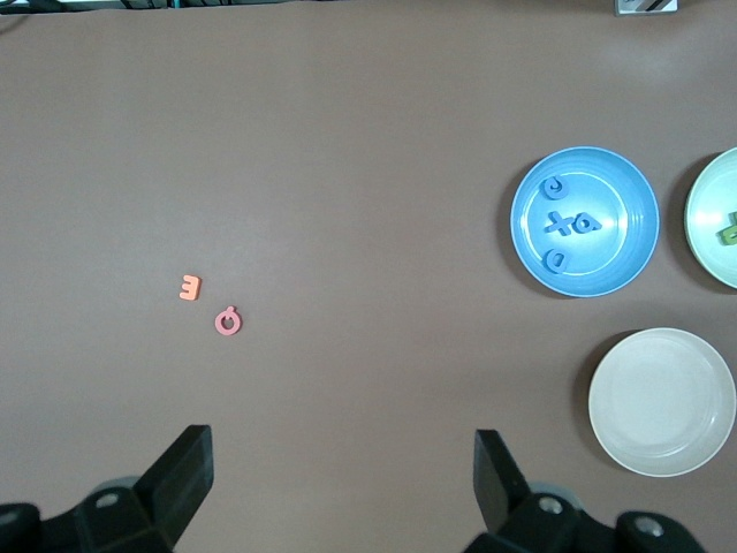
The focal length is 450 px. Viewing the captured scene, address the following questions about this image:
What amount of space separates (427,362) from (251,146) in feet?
1.233

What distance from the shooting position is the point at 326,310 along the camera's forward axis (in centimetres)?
60.2

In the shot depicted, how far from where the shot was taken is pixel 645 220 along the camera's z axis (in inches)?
23.18

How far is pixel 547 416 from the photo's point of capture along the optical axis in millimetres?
607

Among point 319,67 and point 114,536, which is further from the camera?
point 319,67

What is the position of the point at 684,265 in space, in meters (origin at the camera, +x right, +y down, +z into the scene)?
(0.430, -0.022, 0.609)

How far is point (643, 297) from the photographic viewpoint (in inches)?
23.94

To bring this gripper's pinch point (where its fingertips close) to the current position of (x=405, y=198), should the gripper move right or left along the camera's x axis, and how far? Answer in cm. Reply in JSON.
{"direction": "right", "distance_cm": 5.6}

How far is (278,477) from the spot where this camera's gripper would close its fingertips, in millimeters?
497

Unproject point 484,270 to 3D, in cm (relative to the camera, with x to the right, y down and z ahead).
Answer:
(15.2, -1.5, 60.5)

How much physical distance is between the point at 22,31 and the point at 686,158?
91.6 cm

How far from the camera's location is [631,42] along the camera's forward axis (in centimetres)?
60.7

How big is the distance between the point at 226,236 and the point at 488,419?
1.423 feet

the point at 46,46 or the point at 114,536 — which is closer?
the point at 114,536

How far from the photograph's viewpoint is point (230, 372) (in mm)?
601

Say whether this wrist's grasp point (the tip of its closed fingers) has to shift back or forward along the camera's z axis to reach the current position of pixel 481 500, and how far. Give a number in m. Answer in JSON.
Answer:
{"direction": "back", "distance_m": 0.024}

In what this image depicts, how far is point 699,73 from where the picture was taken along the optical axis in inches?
23.97

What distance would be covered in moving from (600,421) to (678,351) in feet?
0.467

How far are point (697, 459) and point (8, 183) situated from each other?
39.13 inches

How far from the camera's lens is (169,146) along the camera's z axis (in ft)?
1.964

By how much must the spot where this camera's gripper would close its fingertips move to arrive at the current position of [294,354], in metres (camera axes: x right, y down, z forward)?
(-0.095, 0.036, 0.438)

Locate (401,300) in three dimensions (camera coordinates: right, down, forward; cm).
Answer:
(3.9, 2.5, 60.4)

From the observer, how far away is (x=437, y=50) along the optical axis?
1.981 ft

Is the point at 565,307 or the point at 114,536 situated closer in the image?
the point at 114,536

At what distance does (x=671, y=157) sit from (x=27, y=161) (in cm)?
87.7
